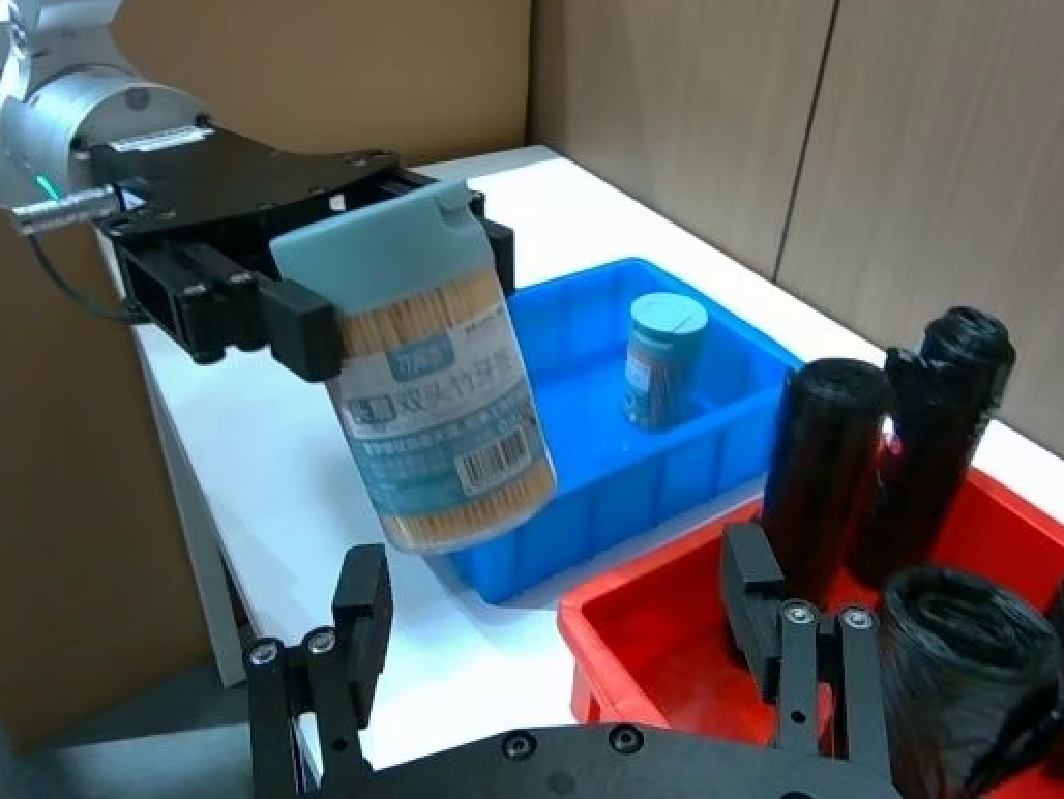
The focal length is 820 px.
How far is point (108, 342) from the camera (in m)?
0.781
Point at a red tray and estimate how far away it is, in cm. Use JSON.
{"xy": [644, 624], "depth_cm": 37.2}
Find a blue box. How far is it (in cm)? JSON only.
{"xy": [626, 477], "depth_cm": 42.7}
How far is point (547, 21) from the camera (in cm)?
89.9
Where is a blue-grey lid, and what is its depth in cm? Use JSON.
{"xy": [371, 255], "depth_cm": 17.4}
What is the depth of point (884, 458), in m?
0.414
